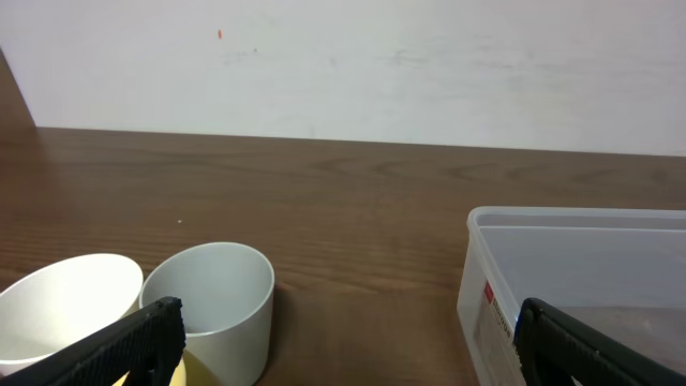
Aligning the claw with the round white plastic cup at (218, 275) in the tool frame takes 93 mm left and 93 mm down.
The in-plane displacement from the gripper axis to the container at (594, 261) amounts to 209 mm right and 107 mm down.
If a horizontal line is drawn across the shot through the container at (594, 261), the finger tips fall below it.
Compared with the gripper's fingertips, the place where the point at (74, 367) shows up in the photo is lower.
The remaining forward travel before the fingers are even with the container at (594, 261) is 166 mm.
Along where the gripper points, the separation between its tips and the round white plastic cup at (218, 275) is 130 mm.
